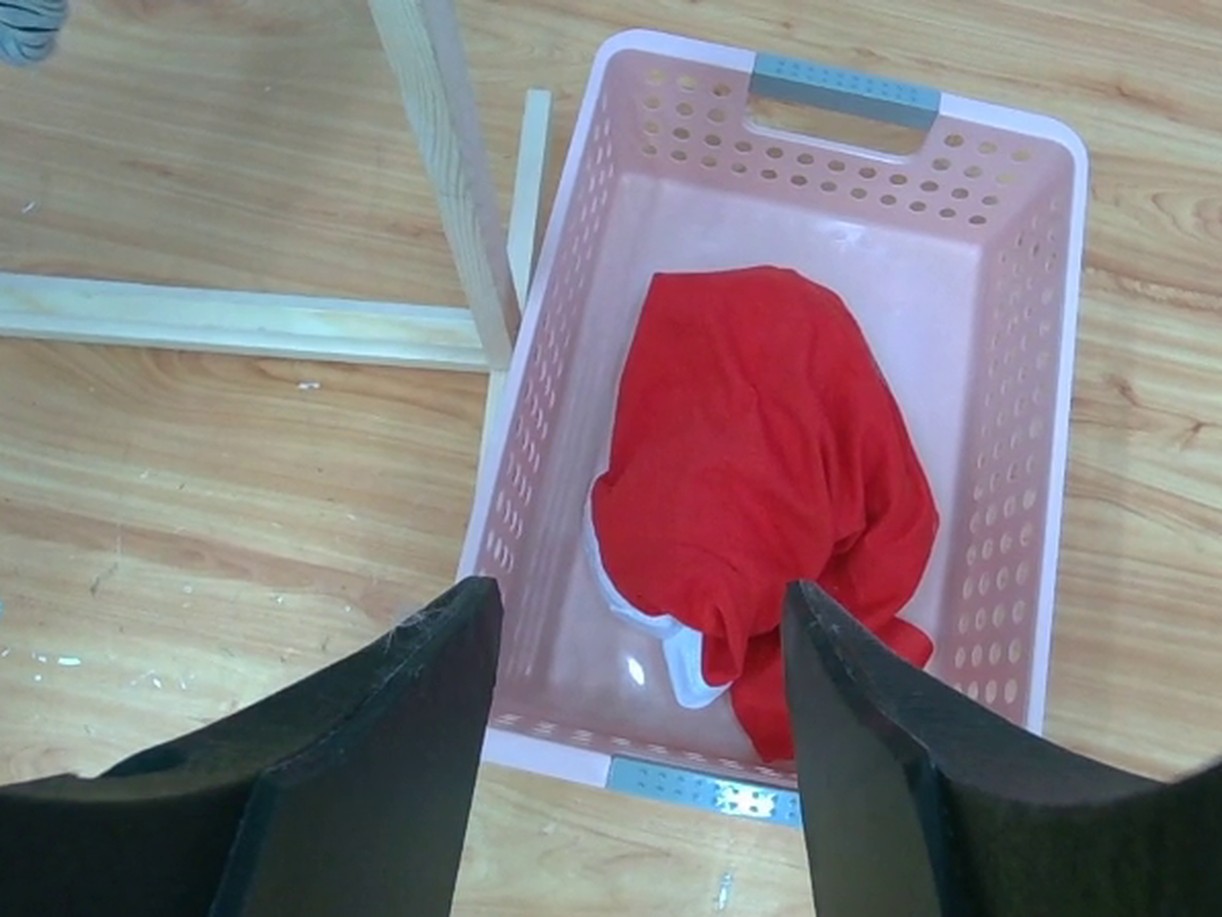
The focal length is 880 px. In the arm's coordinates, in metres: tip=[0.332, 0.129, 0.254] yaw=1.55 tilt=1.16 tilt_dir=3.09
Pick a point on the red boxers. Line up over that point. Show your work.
Red boxers: at (757, 450)
Where the gripper would land: (626, 693)
Gap right in the picture ~ 0.046 m
Gap up in the picture ~ 0.083 m
Picture right, in the arm's axes = (cos(yaw), sin(yaw)) = (cos(1.55), sin(1.55)) = (0.021, 1.000)
Picture up, in the arm's axes = (-sin(yaw), cos(yaw)) = (-1.000, 0.021)
Move = gap right * picture right + gap up * picture up = 0.046 * (0.021, 1.000) + 0.083 * (-1.000, 0.021) = (-0.082, 0.048) m
New position = tip + move = (0.332, 0.129) + (-0.082, 0.048) = (0.250, 0.177) m
Distance to move = sqrt((-0.082)**2 + 0.048**2) = 0.095 m
Lined up to begin with (within 0.02 m)? 0.095 >= 0.02, so no
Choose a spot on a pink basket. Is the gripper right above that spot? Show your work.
Pink basket: at (1024, 308)
Where the gripper would land: (626, 693)
Gap right in the picture ~ 0.170 m
Gap up in the picture ~ 0.161 m
Picture right, in the arm's axes = (cos(yaw), sin(yaw)) = (cos(1.55), sin(1.55)) = (0.021, 1.000)
Picture up, in the arm's axes = (-sin(yaw), cos(yaw)) = (-1.000, 0.021)
Move = gap right * picture right + gap up * picture up = 0.170 * (0.021, 1.000) + 0.161 * (-1.000, 0.021) = (-0.157, 0.173) m
New position = tip + move = (0.332, 0.129) + (-0.157, 0.173) = (0.175, 0.302) m
Distance to move = sqrt((-0.157)**2 + 0.173**2) = 0.234 m
Lined up (within 0.02 m)? 0.234 >= 0.02, so no
